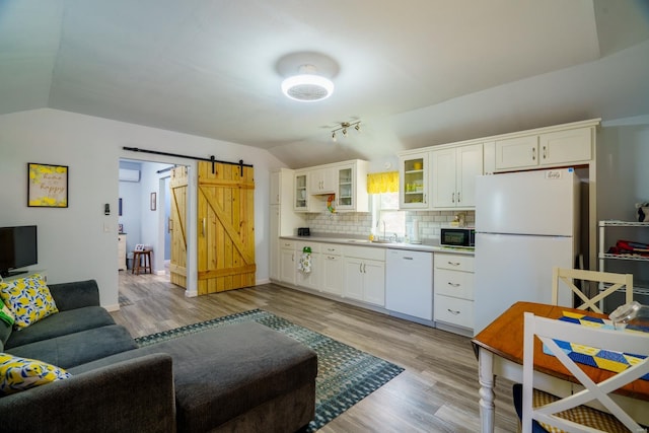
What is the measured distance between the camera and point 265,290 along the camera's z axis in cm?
521

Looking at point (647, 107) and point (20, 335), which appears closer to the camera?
point (20, 335)

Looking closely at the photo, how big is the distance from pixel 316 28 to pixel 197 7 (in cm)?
76

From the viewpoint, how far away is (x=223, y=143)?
16.9 feet

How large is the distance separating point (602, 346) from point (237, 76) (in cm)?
301

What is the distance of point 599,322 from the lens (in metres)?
1.55

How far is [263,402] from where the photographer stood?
1.61 m

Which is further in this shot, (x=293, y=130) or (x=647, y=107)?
(x=293, y=130)

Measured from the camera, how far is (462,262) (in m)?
3.28

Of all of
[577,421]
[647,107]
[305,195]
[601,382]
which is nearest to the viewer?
[601,382]

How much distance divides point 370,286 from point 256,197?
283 centimetres

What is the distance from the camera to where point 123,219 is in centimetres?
734

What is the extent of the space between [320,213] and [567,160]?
377 centimetres

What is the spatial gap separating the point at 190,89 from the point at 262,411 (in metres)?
2.97

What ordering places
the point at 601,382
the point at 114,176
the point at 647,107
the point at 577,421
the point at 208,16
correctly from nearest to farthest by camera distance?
the point at 601,382, the point at 577,421, the point at 208,16, the point at 647,107, the point at 114,176

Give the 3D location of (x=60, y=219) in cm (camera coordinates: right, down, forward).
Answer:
(-330, 4, 363)

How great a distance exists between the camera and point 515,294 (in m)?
2.76

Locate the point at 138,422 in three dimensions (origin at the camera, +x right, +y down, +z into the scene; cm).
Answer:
(-76, 85, 120)

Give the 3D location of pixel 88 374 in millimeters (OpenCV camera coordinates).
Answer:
(-914, 613, 1129)

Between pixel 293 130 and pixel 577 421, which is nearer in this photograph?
pixel 577 421

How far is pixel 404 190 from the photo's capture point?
13.4 feet

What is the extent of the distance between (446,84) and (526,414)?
2716 mm

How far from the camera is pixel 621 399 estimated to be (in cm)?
106
